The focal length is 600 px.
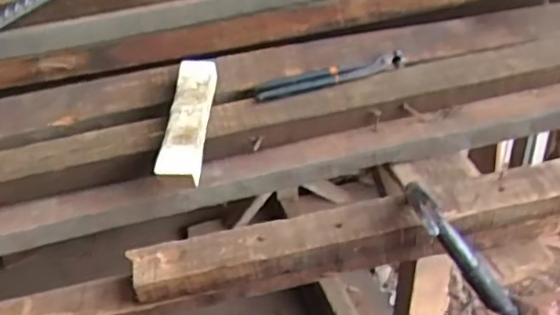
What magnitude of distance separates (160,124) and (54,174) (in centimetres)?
14.4

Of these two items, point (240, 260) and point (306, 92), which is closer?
point (240, 260)

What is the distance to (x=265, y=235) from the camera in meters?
0.665

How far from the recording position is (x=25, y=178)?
0.732 m

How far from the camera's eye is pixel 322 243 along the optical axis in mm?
647

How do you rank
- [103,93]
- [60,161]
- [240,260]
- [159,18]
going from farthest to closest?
[159,18]
[103,93]
[60,161]
[240,260]

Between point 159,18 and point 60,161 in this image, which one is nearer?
point 60,161

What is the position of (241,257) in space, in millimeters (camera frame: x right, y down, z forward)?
(-42, 107, 649)

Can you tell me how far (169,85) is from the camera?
2.713 ft

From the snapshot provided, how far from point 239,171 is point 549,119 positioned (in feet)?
1.348

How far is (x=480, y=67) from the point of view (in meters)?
0.792

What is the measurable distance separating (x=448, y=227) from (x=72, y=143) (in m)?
0.473

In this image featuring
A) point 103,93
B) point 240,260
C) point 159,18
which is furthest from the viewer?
point 159,18

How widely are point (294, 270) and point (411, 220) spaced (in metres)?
0.139

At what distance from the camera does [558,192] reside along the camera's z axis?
64.6 centimetres

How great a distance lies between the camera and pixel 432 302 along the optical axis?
91.7cm

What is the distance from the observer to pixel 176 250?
66.6cm

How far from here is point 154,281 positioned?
641mm

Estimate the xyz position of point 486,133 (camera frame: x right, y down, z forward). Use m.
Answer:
(0.270, -0.031, 0.782)

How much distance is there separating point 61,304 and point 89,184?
15.9 centimetres

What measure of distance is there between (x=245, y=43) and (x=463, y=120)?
31.9 cm

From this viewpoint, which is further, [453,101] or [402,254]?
[453,101]

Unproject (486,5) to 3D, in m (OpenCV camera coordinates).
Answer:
(0.287, -0.210, 0.828)
